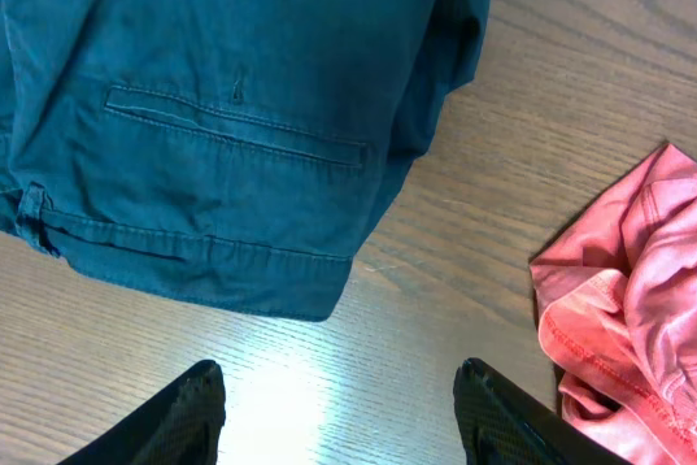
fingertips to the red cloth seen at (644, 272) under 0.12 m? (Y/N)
N

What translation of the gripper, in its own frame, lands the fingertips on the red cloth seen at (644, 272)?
right 0.189 m / down 0.064 m / forward 0.151 m

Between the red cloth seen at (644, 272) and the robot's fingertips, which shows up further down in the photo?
the robot's fingertips

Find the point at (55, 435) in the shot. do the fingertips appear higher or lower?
higher

